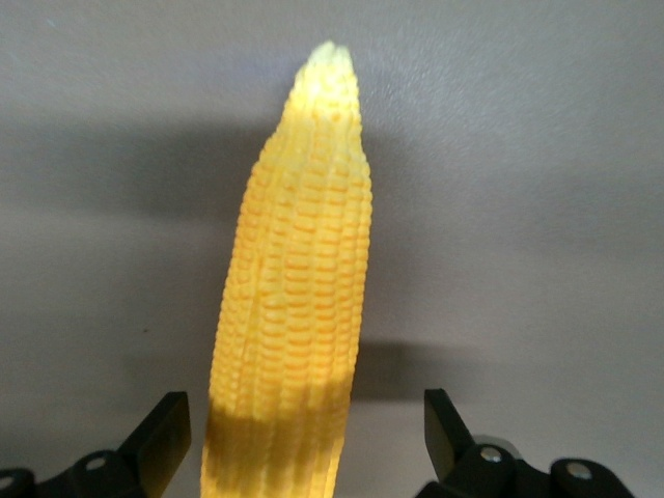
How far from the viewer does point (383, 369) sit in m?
0.167

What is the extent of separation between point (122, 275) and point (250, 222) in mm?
69

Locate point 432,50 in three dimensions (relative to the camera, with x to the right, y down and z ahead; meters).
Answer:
(0.032, -0.066, 0.132)

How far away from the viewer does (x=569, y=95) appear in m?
0.136

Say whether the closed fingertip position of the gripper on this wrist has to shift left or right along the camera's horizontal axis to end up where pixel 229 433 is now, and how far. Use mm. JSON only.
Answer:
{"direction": "left", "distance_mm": 21}

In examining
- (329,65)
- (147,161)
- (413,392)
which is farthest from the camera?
(413,392)

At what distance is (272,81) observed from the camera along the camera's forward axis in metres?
0.135

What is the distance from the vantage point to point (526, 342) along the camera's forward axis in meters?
0.163

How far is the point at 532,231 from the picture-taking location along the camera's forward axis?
150mm

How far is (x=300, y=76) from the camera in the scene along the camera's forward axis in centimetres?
12.4

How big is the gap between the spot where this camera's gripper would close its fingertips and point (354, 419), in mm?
25

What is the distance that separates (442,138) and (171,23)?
9.8cm

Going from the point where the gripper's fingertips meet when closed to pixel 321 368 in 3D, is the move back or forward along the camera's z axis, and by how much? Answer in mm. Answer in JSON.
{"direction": "back", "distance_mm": 43}

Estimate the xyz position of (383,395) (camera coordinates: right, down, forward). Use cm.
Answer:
(2.1, 6.2, 17.0)

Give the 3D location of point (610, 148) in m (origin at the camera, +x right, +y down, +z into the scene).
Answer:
(0.098, -0.036, 0.141)

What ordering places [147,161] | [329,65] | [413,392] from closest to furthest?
1. [329,65]
2. [147,161]
3. [413,392]

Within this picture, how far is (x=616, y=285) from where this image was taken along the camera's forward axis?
0.156 meters

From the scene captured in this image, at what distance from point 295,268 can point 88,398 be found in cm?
12.3

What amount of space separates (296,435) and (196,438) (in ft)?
0.256

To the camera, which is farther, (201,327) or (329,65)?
(201,327)

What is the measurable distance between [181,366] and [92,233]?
0.063 meters

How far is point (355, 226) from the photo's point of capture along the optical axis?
120mm

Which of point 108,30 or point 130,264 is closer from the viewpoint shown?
point 108,30

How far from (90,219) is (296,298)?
0.293 ft

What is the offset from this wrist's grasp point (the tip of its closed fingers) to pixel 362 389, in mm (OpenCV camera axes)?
(23, -1, 6)

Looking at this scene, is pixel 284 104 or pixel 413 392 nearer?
pixel 284 104

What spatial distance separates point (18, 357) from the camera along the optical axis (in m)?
0.164
